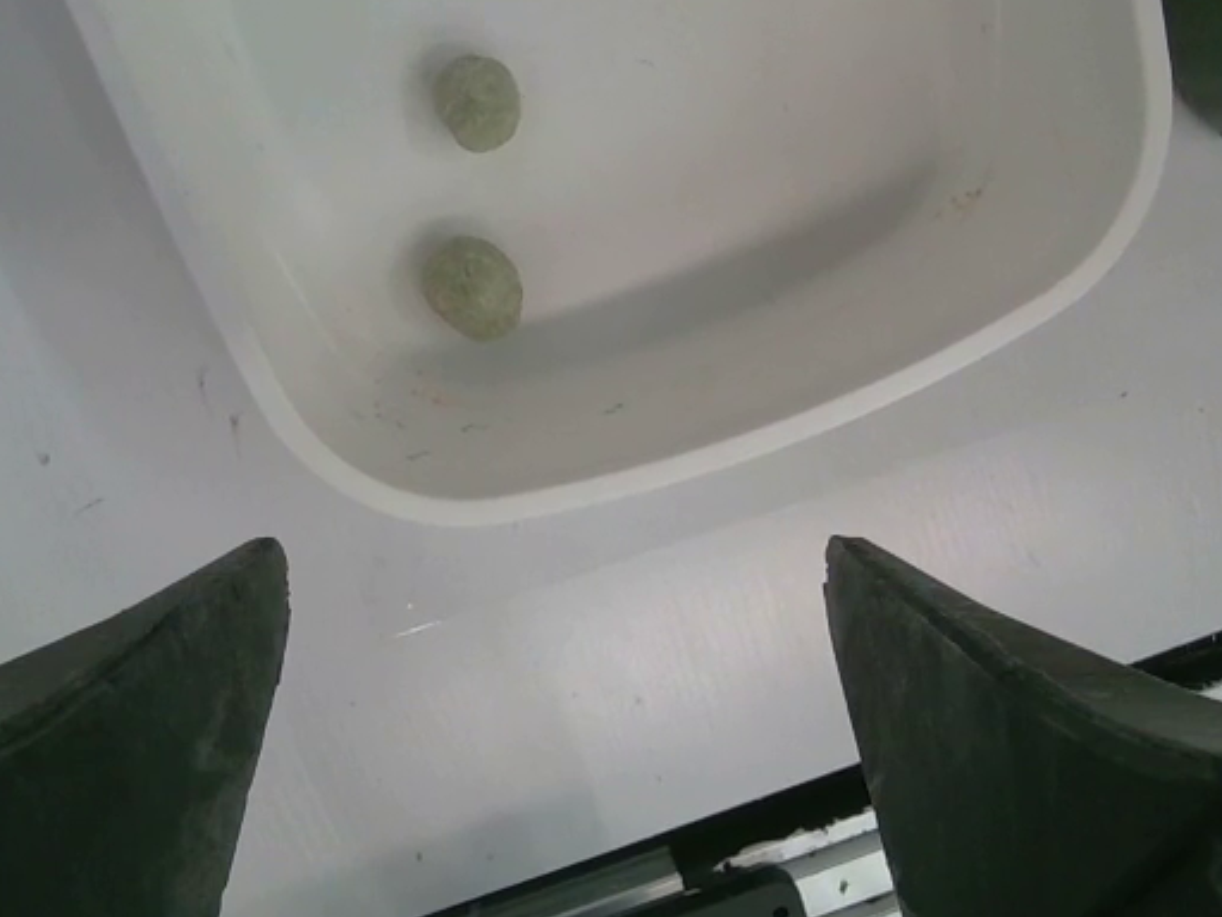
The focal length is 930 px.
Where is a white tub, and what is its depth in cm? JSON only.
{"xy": [843, 130], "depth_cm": 32.9}
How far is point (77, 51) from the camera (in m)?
0.301
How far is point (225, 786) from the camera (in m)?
0.121
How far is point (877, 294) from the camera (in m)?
0.326
